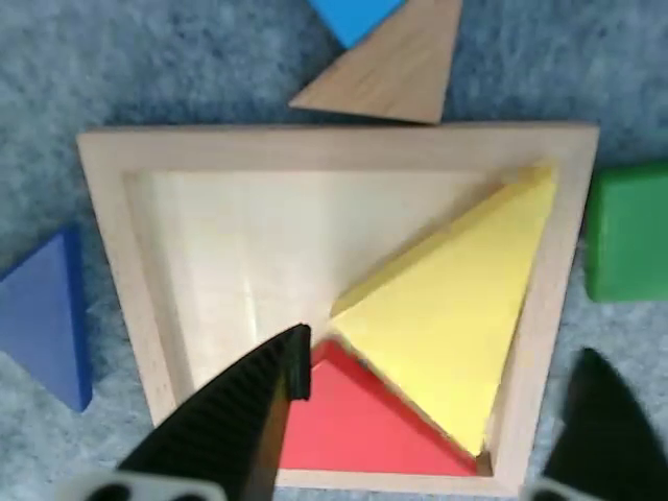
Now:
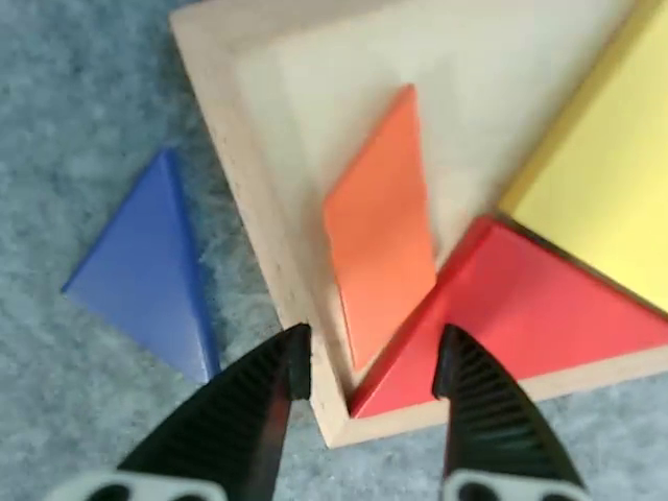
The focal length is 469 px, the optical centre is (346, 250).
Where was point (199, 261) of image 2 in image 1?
[87, 311]
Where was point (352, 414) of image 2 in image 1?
hidden
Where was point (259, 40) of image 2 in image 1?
[153, 172]
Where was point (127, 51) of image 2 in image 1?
[48, 141]
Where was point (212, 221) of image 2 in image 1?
[104, 283]
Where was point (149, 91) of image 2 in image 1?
[63, 175]
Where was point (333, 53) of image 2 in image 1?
[222, 189]
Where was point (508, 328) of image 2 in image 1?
[331, 432]
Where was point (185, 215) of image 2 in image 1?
[75, 279]
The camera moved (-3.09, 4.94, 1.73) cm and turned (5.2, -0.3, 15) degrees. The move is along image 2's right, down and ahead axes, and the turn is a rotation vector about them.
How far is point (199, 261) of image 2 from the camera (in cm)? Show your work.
Match in image 1: (87, 311)
Lens distortion: small
With the camera's turn undone = (87, 311) rotated by (-5.2, 0.3, -15) degrees = (115, 421)
Shift in y = 421 − 261 = 160 px
Pixels from centre = 421 − 250 = 171 px
Depth = (focal length × move down − pixels from centre × move ahead) ÷ shift = (469 × 4.94 − 171 × 1.73) ÷ 160 = (2316.86 − 295.83) ÷ 160 = 2021.03 ÷ 160 = 12.6 cm
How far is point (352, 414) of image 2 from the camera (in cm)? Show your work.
Match in image 1: hidden, so can't triangulate
Depth ≈ 13.8 cm
